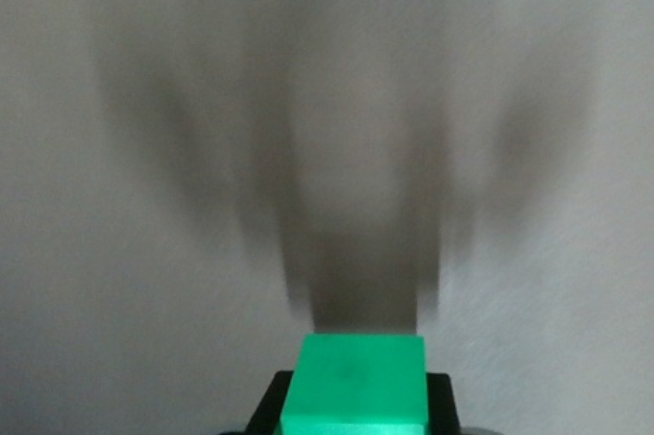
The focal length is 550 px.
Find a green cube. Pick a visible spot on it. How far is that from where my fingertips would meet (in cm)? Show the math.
Where the fingertips would meet: pixel (361, 427), depth: about 16.4 cm
Green cube: pixel (358, 427), depth: about 12.3 cm
Ahead = object depth - fingertip depth = 12.3 - 16.4 = -4.1 cm
Right of the fingertips: about 0.2 cm
Down from the fingertips: about -1.6 cm
Total distance = sqrt(ahead^2 + right^2 + down^2) = sqrt((-4.1)^2 + 0.2^2 + (-1.6)^2) = 4.4 cm
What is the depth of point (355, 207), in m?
0.18
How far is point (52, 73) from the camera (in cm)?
17.1
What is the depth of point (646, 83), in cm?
15.6
